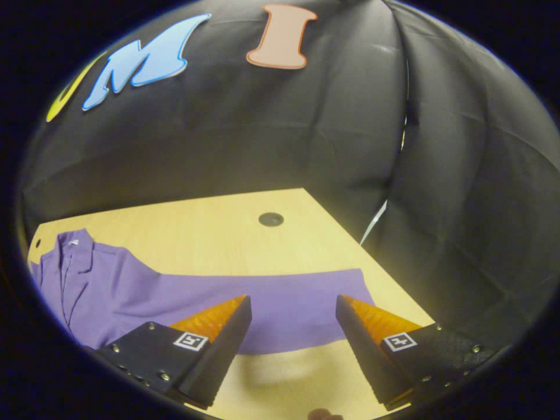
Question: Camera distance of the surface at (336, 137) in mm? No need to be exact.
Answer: 455 millimetres

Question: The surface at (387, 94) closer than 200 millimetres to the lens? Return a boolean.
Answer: false

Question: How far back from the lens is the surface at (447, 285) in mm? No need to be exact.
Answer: 301 millimetres

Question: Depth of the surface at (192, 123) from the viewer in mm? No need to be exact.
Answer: 362 millimetres

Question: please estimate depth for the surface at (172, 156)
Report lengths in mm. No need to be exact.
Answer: 392 millimetres

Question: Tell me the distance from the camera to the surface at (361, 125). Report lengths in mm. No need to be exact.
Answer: 424 millimetres

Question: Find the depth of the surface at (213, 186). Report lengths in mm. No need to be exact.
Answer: 482 millimetres

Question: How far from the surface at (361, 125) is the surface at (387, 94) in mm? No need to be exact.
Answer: 140 millimetres

